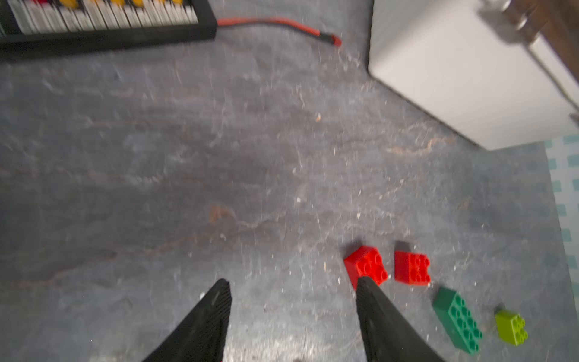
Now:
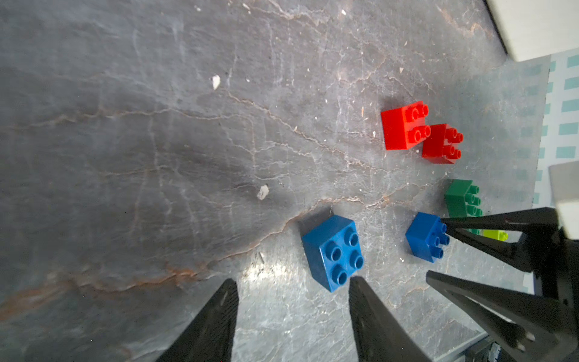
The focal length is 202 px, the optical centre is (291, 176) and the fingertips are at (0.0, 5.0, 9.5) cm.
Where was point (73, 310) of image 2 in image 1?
out of view
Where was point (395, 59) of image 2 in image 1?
[351, 210]
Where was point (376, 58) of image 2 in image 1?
[332, 218]
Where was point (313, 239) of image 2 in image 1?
out of view
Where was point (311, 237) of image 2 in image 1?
out of view
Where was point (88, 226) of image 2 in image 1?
out of view
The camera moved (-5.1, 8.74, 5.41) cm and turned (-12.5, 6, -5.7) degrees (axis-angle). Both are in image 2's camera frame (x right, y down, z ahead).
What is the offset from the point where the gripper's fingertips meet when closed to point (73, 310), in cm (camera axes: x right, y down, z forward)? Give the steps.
Same point in image 1: out of view, so can't triangulate
Depth by eye ~ 7.8 cm
Right of the camera ~ -8.5 cm
Down from the camera ~ 4.9 cm
From the fingertips = (right, down, depth) - fingertips = (-8.5, 4.9, 7.8) - (0.0, 5.0, 9.5) = (-8.5, -0.1, -1.7) cm
If I closed now, would that point be between the fingertips? no
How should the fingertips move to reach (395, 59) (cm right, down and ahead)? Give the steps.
Same point in image 1: (351, 210)
Lens distortion: small, but non-square pixels can throw off triangulation
Depth by eye ~ 17.8 cm
Right of the camera ~ 9.2 cm
Down from the camera ~ -9.6 cm
From the fingertips = (right, down, depth) - fingertips = (9.2, -9.6, 17.8) - (0.0, 5.0, 9.5) = (9.2, -14.6, 8.3) cm
If I closed now, would that point be between the fingertips? no
